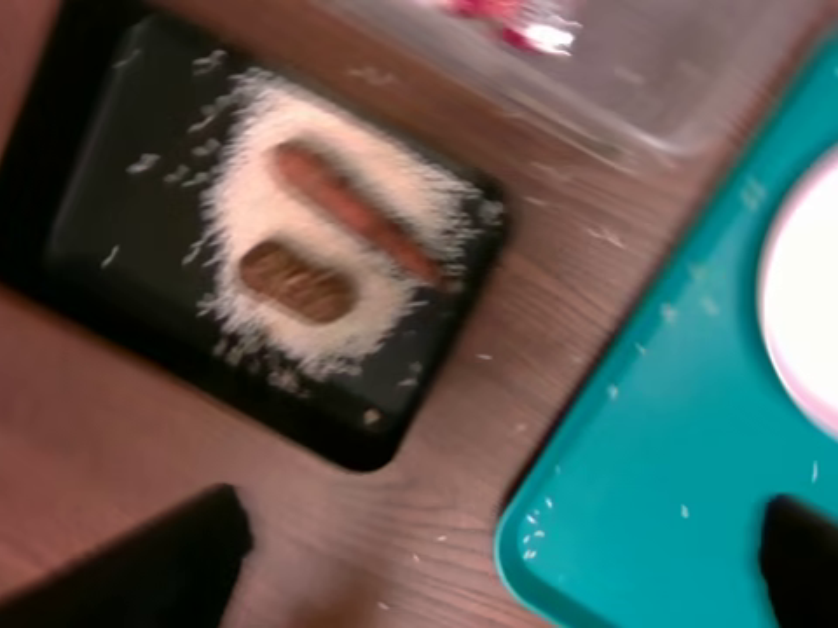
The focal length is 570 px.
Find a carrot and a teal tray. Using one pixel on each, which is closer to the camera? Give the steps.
Carrot: at (311, 175), depth ≈ 31.3 cm
Teal tray: at (686, 438), depth ≈ 35.4 cm
Comparison: 31.3 < 35.4
Answer: carrot
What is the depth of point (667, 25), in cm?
31.8
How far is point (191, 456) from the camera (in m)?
0.372
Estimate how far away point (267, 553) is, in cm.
38.1
